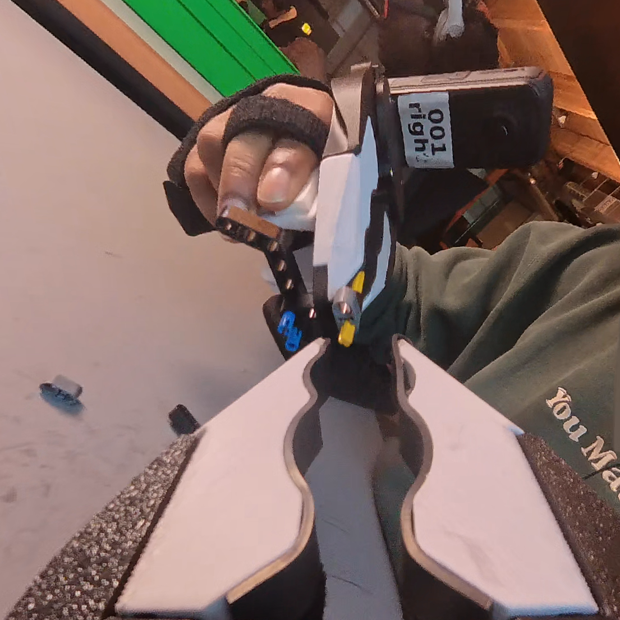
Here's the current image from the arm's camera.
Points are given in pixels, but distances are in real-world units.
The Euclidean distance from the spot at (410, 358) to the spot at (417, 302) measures 0.363m.
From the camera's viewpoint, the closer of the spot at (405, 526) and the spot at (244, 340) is the spot at (405, 526).
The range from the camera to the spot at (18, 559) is 0.156m.
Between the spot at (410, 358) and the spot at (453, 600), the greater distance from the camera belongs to the spot at (410, 358).
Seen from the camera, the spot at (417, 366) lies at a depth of 0.116m.
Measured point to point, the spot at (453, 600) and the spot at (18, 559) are 0.160m apart.
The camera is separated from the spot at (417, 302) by 0.472m.
